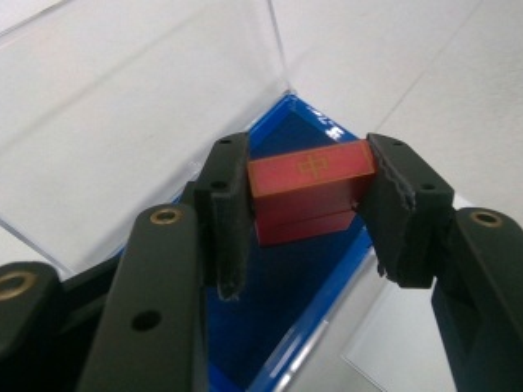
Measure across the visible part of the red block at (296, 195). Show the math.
Actual size ≈ 2.9 cm
Endpoints: (253, 204), (370, 181)
Size in pixels = √((370 - 253)² + (204 - 181)²) = 119 px
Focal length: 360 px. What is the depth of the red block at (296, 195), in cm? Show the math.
Depth = focal length · actual size / size in pixels = 360 · 2.9 / 119 = 8.8 cm
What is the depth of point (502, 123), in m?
0.219
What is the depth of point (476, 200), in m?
0.191
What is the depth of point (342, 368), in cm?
14.8
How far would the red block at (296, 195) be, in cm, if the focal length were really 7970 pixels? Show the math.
Depth = focal length · actual size / size in pixels = 7970 · 2.9 / 119 = 194.2 cm
